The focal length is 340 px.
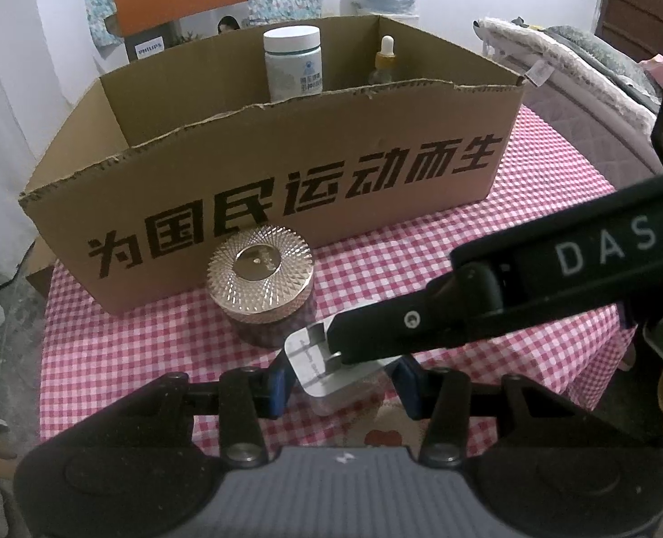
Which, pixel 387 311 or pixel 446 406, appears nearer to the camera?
pixel 446 406

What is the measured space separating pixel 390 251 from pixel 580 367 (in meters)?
0.152

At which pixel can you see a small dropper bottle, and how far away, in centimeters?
(385,64), 26.6 centimeters

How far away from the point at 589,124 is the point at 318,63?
0.548 meters

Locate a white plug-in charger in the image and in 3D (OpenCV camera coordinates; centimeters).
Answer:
(313, 365), at (-0.7, 3.6, 12.4)

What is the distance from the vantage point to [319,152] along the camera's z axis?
0.163 m

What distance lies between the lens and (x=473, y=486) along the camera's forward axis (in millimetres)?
47

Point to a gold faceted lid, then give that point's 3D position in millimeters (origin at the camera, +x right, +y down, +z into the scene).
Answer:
(259, 264), at (-36, -2, 164)

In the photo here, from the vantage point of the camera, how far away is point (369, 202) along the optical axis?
20.7cm

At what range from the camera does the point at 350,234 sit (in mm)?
226

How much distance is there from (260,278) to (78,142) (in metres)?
0.181

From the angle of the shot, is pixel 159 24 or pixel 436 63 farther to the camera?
pixel 159 24

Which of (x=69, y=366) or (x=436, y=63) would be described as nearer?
(x=69, y=366)

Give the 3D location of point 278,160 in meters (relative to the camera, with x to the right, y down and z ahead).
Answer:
(-0.026, -0.053, 0.158)

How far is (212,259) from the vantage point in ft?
0.556

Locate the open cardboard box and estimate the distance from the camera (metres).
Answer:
(296, 157), 0.160 metres

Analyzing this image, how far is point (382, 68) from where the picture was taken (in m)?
0.270

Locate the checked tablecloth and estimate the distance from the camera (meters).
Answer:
(431, 260), 0.215 meters

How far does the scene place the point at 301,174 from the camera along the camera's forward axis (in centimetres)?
17.0

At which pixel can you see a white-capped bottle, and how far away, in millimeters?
[293, 64], 252 millimeters

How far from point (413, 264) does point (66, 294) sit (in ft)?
0.873

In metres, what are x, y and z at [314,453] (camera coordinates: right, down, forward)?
(-0.004, 0.037, 0.061)

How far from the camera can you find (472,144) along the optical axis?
195 mm
